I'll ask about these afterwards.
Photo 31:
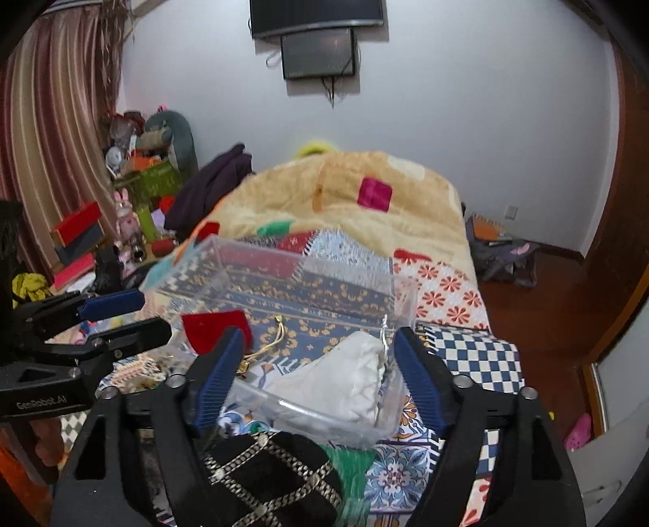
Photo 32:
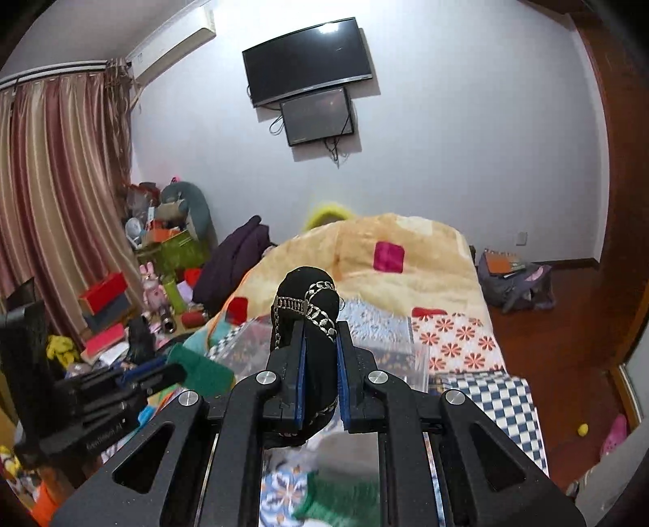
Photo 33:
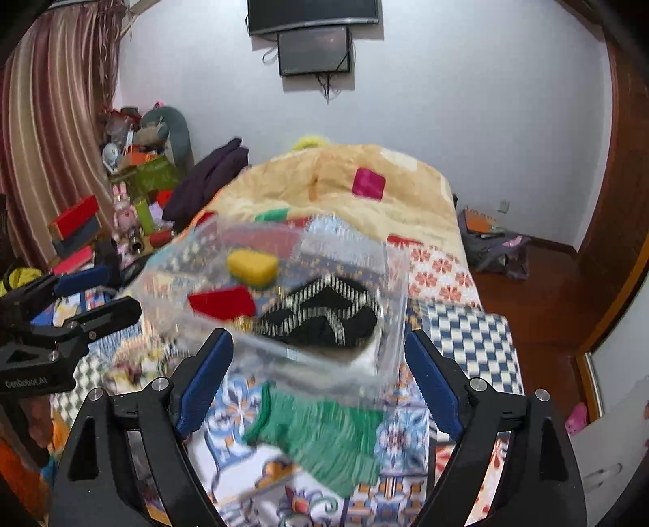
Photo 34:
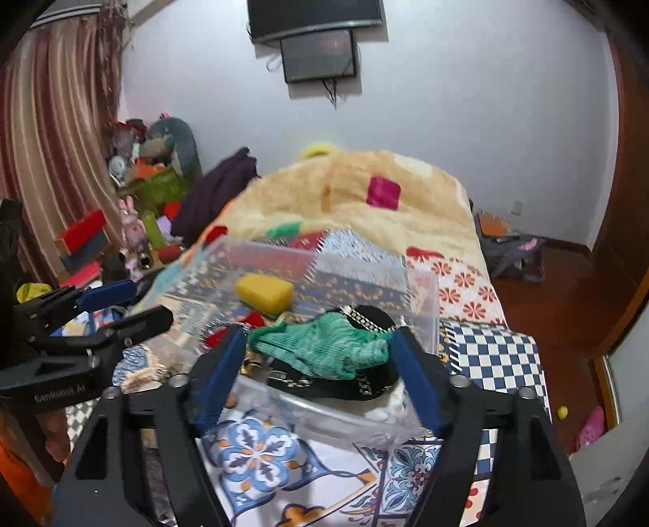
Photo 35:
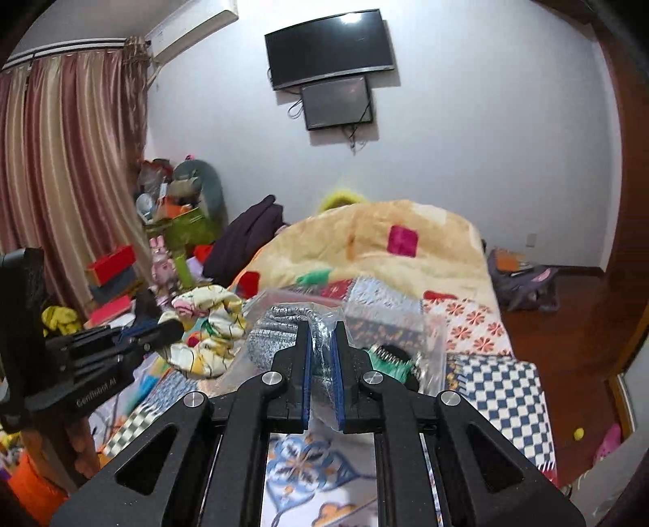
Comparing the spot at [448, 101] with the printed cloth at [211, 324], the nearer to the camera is the printed cloth at [211, 324].
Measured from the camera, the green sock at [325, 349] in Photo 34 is 6.3in away.
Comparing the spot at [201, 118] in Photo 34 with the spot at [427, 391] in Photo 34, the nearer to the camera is the spot at [427, 391] in Photo 34.
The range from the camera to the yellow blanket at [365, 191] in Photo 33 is 25.0in.
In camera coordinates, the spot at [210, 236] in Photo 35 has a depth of 67.9in.
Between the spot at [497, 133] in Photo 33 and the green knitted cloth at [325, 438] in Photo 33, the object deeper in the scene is the spot at [497, 133] in Photo 33.
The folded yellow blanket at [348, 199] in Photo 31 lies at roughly 24.7in from the camera.
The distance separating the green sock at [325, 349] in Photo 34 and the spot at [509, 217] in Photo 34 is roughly 67.8in.
